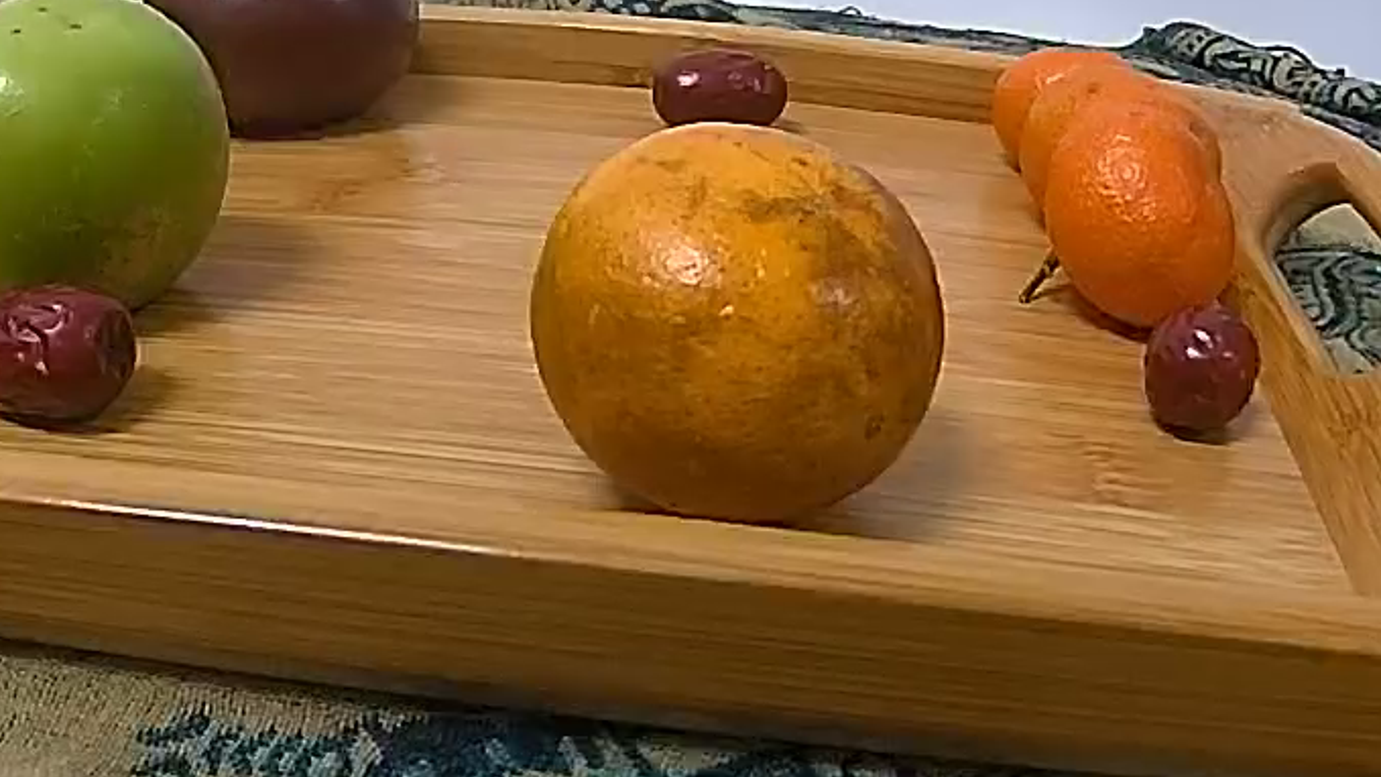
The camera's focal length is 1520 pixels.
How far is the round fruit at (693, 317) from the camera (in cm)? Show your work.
Physical size: about 5.2 cm
Endpoints: (531, 297), (943, 349)
Apparent size = sqrt((943 - 531)^2 + (349 - 297)^2) = 415 px
Distance = focal length * physical size / apparent size = 1520 * 5.2 / 415 = 19.0 cm
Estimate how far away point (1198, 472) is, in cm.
22.6
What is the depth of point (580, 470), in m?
0.216
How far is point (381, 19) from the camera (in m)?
0.341
